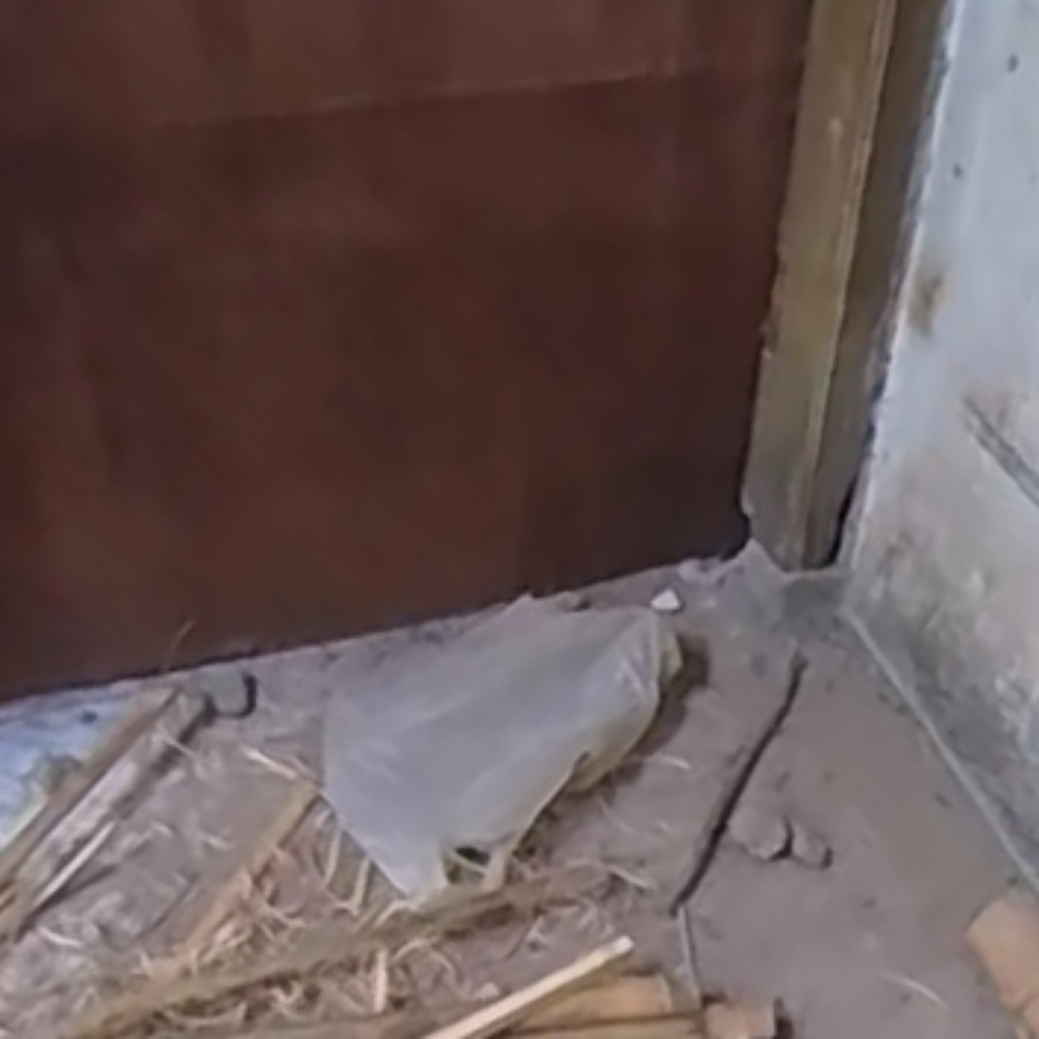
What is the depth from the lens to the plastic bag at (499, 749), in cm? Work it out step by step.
Edge pixels: (367, 858), (647, 605)
Real size across the line of sight ~ 31.0 cm
Apparent size = sqrt((647 - 367)**2 + (858 - 605)**2) = 377 px
Focal length ~ 1640 px
Depth = focal length * real size / apparent size = 1640 * 31.0 / 377 = 134.9 cm
